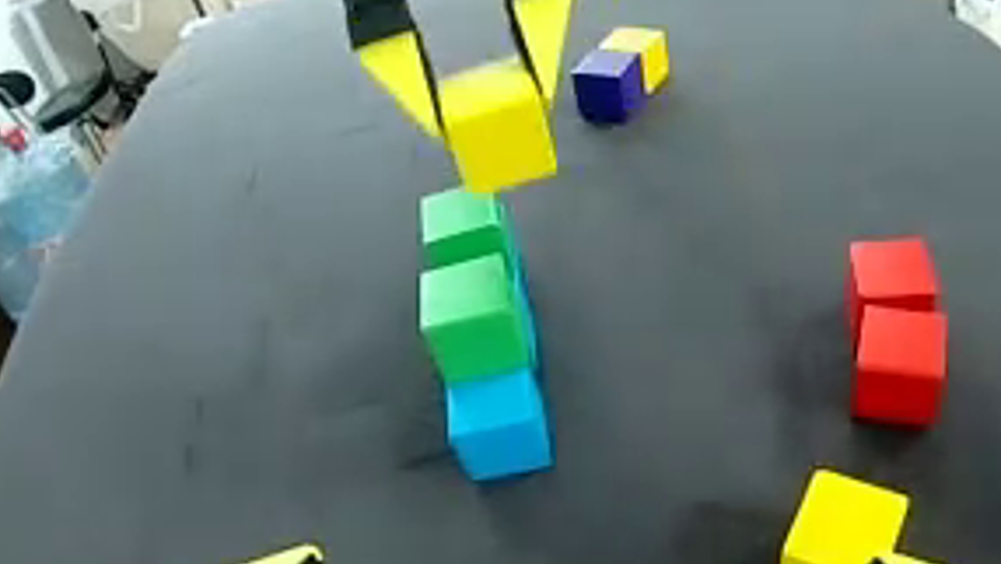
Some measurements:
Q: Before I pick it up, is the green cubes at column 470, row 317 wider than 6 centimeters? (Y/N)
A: N
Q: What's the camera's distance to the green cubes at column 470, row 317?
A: about 24.0 centimeters
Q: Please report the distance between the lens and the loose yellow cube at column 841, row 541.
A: about 19.4 centimeters
